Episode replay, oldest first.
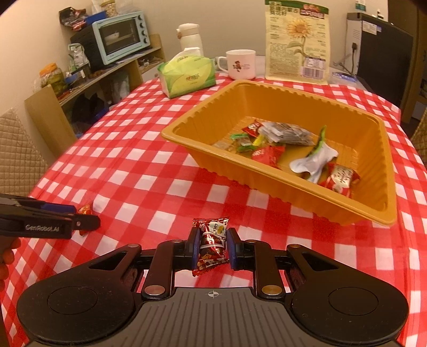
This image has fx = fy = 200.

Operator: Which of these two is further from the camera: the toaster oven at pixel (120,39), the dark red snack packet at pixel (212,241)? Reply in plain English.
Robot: Depth comparison of the toaster oven at pixel (120,39) and the dark red snack packet at pixel (212,241): the farther is the toaster oven.
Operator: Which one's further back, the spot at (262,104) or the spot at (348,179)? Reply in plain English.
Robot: Comparing how far the spot at (262,104) and the spot at (348,179) are from the camera, the farther is the spot at (262,104).
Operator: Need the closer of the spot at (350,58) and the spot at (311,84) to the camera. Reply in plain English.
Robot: Weighing the spot at (350,58) against the spot at (311,84) for camera distance, the nearer is the spot at (311,84).
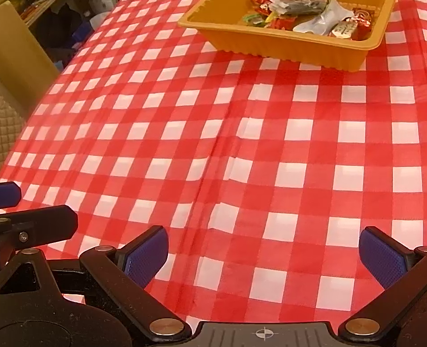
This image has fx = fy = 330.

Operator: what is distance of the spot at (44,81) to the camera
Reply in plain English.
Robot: From the lens, the spot at (44,81) is about 1.072 m away.
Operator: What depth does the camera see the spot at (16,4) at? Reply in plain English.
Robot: The distance between the lens and the spot at (16,4) is 1.004 m.
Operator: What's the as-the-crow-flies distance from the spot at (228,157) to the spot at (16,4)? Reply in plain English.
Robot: The vector from the spot at (228,157) to the spot at (16,4) has a length of 1.199 m.
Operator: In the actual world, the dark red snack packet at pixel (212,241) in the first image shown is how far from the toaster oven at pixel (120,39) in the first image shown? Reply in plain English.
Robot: The direct distance between the dark red snack packet at pixel (212,241) in the first image shown and the toaster oven at pixel (120,39) in the first image shown works out to 1.347 m.
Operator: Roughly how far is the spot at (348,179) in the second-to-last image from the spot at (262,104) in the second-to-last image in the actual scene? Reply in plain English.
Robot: The distance from the spot at (348,179) in the second-to-last image to the spot at (262,104) in the second-to-last image is 0.205 m.
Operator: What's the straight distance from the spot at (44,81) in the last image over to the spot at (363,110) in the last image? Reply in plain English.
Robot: Measured point to point, the spot at (44,81) in the last image and the spot at (363,110) in the last image are 1.108 m apart.
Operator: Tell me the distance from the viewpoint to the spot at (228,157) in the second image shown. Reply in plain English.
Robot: The range from the camera to the spot at (228,157) in the second image shown is 0.353 m.
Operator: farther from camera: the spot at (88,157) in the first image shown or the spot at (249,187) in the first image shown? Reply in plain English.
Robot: Between the spot at (88,157) in the first image shown and the spot at (249,187) in the first image shown, the greater distance from the camera belongs to the spot at (88,157) in the first image shown.
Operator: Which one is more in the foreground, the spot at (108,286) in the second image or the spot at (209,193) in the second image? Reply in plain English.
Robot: Between the spot at (108,286) in the second image and the spot at (209,193) in the second image, the lens is nearest to the spot at (108,286) in the second image.
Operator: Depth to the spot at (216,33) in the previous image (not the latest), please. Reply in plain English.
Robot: The spot at (216,33) in the previous image (not the latest) sits 1.002 m from the camera.
